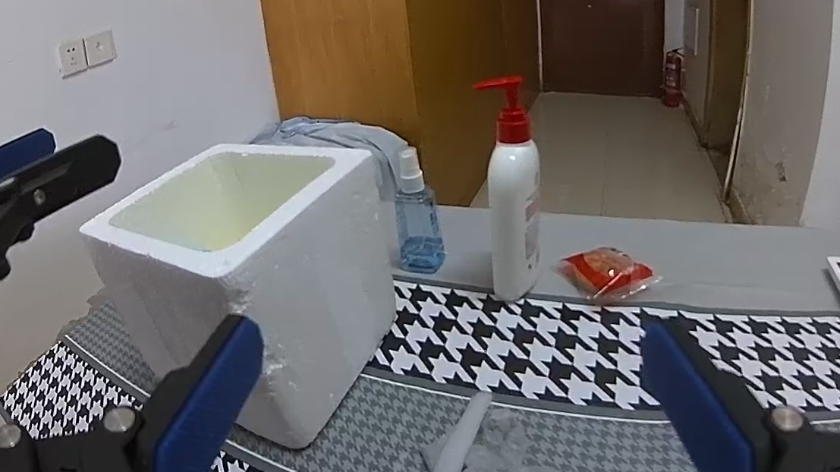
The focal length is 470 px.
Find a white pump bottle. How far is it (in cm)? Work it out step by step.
Position in the image: (516, 201)
Edges: (486, 190), (539, 186)
Size in the image = √((539 - 486)² + (190 - 186)²) = 53 px
Actual size ≈ 4.6 cm
Depth = focal length · actual size / size in the image = 470 · 4.6 / 53 = 40.8 cm
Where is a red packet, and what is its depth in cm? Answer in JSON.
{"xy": [607, 270], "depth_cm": 41.2}
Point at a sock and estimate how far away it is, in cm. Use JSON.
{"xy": [489, 467], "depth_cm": 24.0}
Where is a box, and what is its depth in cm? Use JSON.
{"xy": [246, 270], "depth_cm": 22.5}
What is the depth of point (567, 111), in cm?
335.6
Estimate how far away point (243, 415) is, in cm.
28.4
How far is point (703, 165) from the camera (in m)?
2.368
